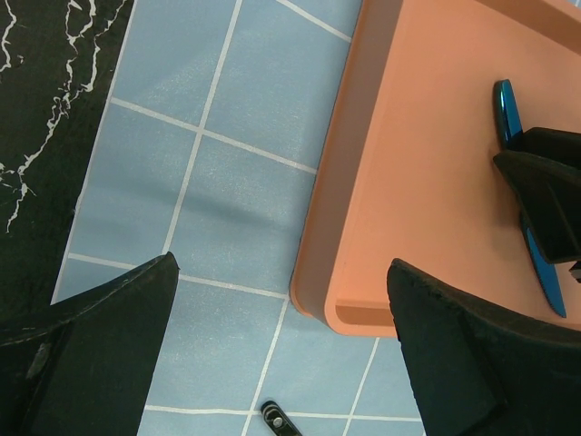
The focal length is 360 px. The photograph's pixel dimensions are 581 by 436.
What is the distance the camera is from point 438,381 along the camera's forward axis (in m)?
0.100

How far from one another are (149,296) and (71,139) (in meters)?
0.100

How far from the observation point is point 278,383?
237mm

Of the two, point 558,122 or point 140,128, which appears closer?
point 140,128

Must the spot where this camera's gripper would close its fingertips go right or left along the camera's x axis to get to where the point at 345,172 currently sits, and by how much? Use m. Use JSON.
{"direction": "right", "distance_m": 0.036}

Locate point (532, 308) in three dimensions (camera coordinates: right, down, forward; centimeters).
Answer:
(20.8, 7.3, 29.4)

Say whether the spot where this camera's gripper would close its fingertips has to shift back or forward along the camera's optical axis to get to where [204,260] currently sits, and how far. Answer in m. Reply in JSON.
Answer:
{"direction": "forward", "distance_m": 0.056}

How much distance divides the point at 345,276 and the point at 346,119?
0.313 feet

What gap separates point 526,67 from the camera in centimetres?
24.9

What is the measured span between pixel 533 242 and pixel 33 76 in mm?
342

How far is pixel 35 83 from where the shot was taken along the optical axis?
0.163 m

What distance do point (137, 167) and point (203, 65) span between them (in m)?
0.064

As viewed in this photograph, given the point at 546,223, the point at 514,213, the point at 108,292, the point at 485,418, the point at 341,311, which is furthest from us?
the point at 514,213

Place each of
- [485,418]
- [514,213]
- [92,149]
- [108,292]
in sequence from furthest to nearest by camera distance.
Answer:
[514,213] → [92,149] → [108,292] → [485,418]

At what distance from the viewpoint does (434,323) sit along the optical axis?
4.03 inches

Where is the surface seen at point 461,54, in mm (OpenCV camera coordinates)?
(115, -107, 228)

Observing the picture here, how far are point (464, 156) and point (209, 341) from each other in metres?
0.207

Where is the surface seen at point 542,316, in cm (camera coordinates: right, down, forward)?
(22.1, 8.2, 30.0)

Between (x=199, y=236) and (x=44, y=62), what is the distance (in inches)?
4.38

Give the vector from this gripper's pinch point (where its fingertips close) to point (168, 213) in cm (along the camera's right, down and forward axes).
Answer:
(-6.1, -2.2, 4.5)

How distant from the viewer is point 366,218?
0.222m

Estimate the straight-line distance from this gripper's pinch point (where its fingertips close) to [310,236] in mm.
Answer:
72

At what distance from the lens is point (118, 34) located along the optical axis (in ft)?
0.564

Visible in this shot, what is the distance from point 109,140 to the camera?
0.178m

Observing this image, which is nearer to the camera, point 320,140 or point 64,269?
point 64,269

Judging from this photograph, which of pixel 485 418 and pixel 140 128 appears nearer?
pixel 485 418

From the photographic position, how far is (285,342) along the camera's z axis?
23.4 centimetres
